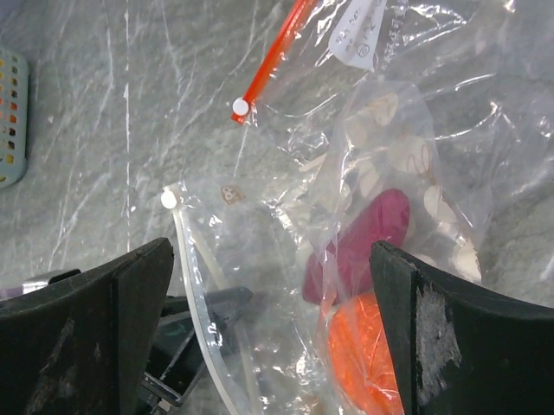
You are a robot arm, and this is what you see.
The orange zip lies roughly 213 mm from the fingertips.
